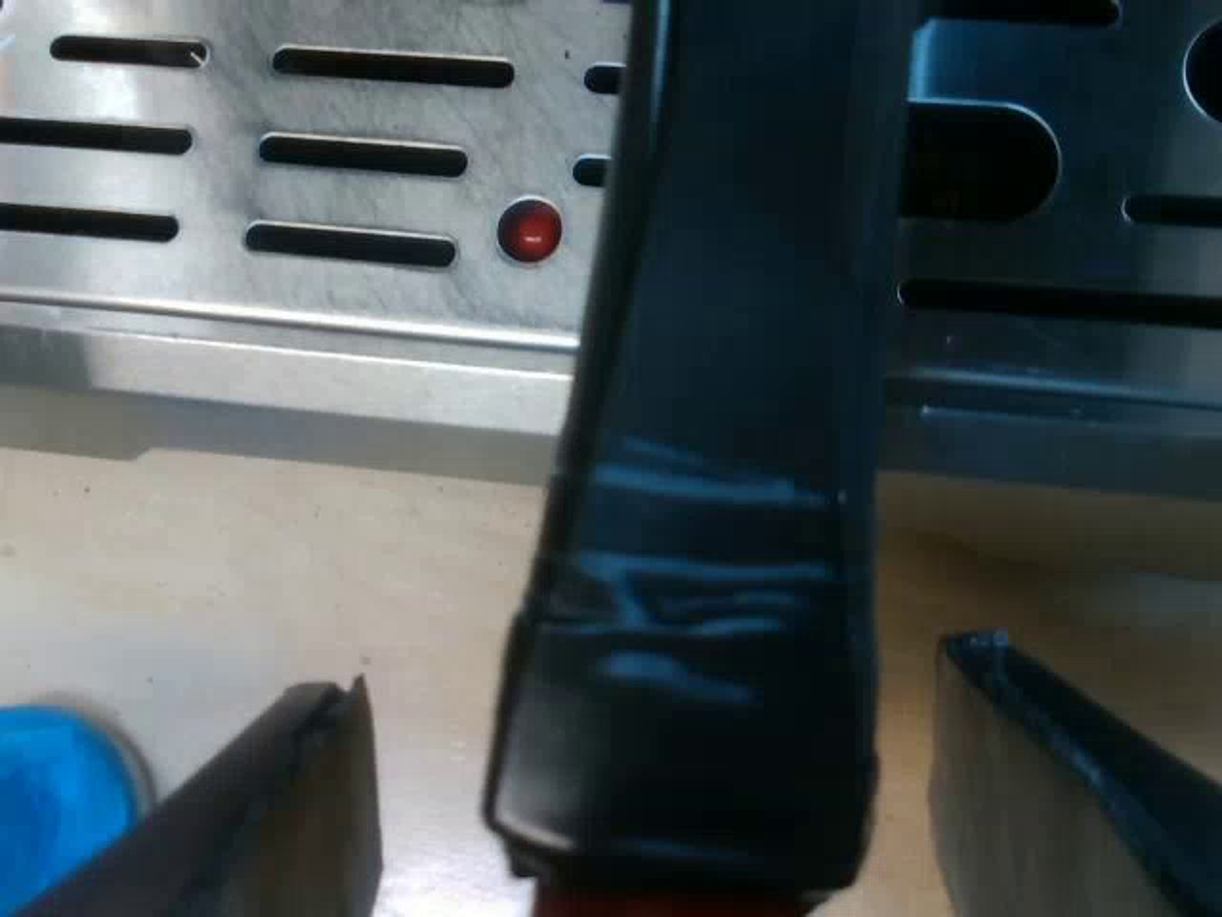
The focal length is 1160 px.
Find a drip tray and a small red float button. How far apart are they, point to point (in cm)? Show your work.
Drip tray: pixel (382, 172), depth ≈ 20.0 cm
Small red float button: pixel (527, 230), depth ≈ 19.6 cm
Difference across the image ≈ 2.7 cm
Depth difference = 20.0 − 19.6 = 0.4 cm
Straight-line distance = √(difference across the image² + depth difference²) = √(2.7² + 0.4²) = 2.7 cm
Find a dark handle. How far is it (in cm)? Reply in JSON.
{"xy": [716, 478], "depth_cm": 7.9}
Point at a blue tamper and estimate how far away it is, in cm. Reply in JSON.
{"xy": [54, 788], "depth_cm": 23.4}
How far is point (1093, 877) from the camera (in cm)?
8.2
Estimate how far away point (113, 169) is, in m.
0.205
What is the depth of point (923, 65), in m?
0.191
